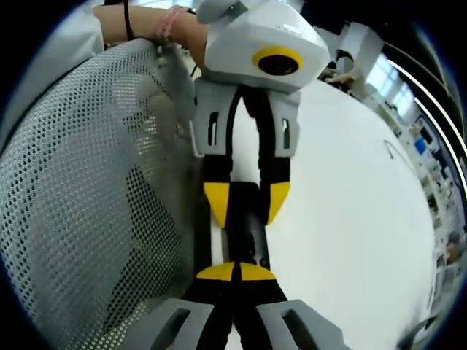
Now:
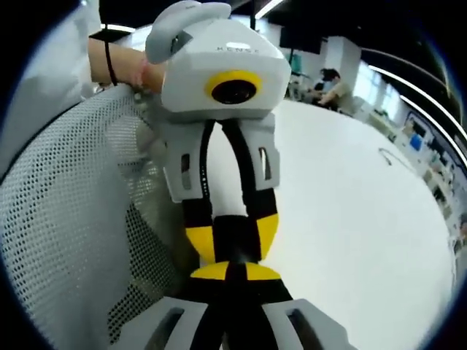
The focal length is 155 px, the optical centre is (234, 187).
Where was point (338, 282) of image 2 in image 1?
[332, 257]
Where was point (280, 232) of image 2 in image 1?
[287, 201]
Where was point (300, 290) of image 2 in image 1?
[300, 258]
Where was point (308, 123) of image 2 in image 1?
[319, 100]
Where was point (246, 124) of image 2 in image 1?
[274, 95]
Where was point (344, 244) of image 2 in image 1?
[340, 222]
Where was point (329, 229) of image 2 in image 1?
[330, 205]
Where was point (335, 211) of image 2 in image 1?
[336, 190]
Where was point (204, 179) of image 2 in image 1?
moved
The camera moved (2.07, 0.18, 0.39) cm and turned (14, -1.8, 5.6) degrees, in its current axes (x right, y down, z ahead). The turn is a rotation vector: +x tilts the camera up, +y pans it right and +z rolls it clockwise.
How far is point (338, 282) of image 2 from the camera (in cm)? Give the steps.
Same point in image 1: (332, 257)
Lens distortion: too large to triangulate
Depth: about 11.8 cm
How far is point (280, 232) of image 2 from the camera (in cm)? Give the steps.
Same point in image 1: (287, 201)
Lens distortion: small
With the camera's turn undone = (287, 201) rotated by (-14, 1.8, -5.6) degrees = (298, 235)
Shift in x = 298 - 280 = 18 px
Pixels from centre = 298 - 234 = 64 px
Depth = (focal length * move right - pixels from centre * move ahead) / shift = (155 * 2.07 - 64 * 0.39) / 18 = (320.85 - 24.96) / 18 = 295.89 / 18 = 16.4 cm
